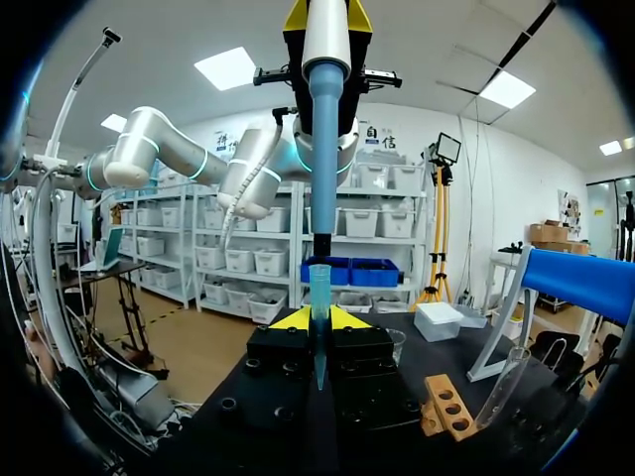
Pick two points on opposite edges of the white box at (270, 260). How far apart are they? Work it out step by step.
True span ≈ 24.1 cm
Edges: (270, 250), (270, 275)
Apparent span = 275 - 250 = 25 px
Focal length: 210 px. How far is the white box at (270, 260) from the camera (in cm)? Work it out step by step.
Distance = focal length · true span / apparent span = 210 · 24.1 / 25 = 202.4 cm
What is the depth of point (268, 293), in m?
2.074
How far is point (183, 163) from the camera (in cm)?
44.6
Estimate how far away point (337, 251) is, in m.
2.341
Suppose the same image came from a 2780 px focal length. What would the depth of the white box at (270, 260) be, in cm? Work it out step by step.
Distance = focal length · true span / apparent span = 2780 · 24.1 / 25 = 2679.9 cm
